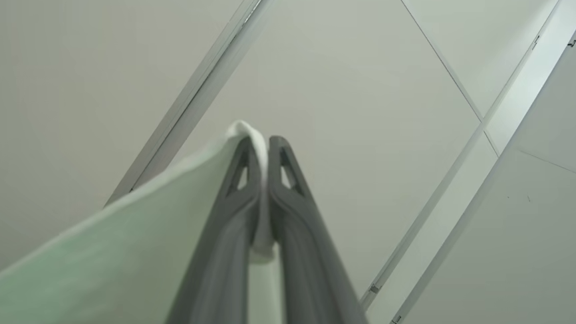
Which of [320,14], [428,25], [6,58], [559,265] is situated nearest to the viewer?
[6,58]

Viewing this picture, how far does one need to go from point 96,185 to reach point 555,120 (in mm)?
1365

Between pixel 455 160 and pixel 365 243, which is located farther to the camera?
pixel 455 160

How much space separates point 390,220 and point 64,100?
2.995 ft

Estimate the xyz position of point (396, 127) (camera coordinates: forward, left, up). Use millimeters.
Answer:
(936, -309, 99)

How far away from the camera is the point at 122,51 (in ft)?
1.760

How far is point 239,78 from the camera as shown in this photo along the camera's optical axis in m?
0.653

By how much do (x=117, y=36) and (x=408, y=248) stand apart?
3.372 feet

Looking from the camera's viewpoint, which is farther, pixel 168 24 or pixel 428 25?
pixel 428 25

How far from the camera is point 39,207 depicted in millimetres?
572

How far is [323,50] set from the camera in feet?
2.384

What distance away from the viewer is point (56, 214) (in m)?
0.593

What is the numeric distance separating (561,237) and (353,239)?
62.9 centimetres

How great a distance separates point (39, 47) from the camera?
1.550 feet

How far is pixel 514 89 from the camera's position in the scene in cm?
113.5

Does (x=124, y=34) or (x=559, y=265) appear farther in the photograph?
(x=559, y=265)

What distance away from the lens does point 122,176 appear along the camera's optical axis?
0.631 meters

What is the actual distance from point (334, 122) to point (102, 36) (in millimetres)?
547

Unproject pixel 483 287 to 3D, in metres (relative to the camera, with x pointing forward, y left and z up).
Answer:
(1.074, -0.608, -0.389)

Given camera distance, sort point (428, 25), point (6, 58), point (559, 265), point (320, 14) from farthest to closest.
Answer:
point (559, 265), point (428, 25), point (320, 14), point (6, 58)

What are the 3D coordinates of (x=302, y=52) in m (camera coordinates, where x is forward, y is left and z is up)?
(0.701, -0.032, 0.241)

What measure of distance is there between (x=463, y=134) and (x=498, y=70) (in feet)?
0.786

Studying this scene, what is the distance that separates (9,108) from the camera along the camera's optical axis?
0.486 m
